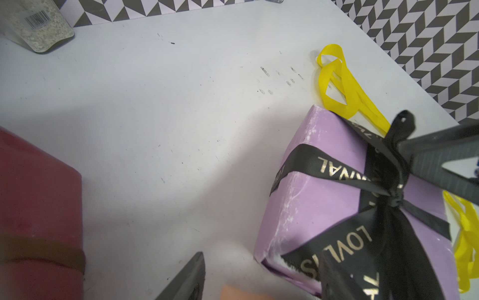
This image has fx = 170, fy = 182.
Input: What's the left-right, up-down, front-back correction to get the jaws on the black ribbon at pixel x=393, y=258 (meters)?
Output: Travel 0.092 metres right, 0.015 metres down and 0.007 metres forward.
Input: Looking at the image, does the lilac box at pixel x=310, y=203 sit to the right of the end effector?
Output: yes
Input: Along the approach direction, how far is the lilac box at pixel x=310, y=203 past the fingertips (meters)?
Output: 0.028 metres in the pointing direction.
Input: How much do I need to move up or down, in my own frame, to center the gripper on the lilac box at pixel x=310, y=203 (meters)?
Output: Approximately 0.009 metres up.
